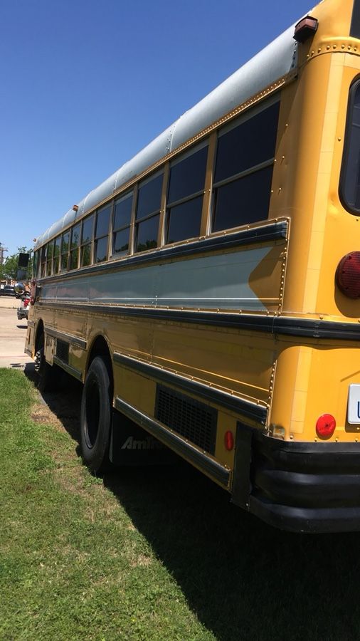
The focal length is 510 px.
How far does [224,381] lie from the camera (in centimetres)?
254

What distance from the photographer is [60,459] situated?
4840mm

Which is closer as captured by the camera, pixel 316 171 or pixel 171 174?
pixel 316 171

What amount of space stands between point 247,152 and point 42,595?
257 centimetres

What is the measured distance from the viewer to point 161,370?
327 cm

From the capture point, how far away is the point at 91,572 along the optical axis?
2951 millimetres

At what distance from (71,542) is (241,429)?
165cm

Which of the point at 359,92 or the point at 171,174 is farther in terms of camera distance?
the point at 171,174

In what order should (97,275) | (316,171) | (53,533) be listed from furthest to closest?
(97,275) > (53,533) > (316,171)

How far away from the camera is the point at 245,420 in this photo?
2.33 meters

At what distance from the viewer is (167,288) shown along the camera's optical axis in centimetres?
334

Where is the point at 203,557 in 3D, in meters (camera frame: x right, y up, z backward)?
(0.14, -1.47, -3.14)

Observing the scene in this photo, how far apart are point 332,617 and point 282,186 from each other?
220cm

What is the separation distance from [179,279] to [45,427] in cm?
337

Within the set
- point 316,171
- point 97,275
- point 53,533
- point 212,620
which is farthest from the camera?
point 97,275

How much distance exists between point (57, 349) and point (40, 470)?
7.93 feet

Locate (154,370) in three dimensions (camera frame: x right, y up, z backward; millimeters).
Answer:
(-168, -334, -3373)

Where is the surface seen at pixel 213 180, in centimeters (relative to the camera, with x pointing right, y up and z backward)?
(19, 79, -286)

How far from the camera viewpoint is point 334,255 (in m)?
2.13

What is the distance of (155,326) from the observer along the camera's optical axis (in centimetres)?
345

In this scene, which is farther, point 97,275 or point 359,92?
point 97,275

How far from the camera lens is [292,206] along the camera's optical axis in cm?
218

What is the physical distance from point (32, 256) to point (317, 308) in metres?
9.02
